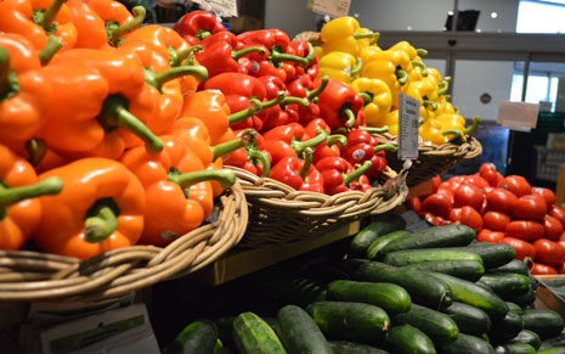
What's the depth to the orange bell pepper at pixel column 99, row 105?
72.2 cm

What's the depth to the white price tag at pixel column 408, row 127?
118.3 cm

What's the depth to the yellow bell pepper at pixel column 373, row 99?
142.1 cm

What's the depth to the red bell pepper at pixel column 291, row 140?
111.5 cm

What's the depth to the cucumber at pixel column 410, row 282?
108.6 cm

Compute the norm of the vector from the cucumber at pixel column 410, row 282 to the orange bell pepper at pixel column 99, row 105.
55.9 cm

